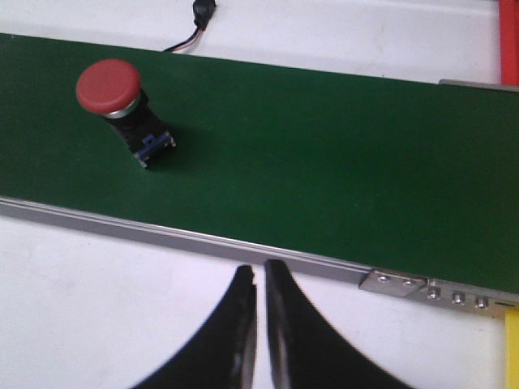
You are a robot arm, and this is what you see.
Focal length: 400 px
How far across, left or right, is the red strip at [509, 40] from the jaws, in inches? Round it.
right 9 inches
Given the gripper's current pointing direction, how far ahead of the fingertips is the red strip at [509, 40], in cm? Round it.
28 centimeters
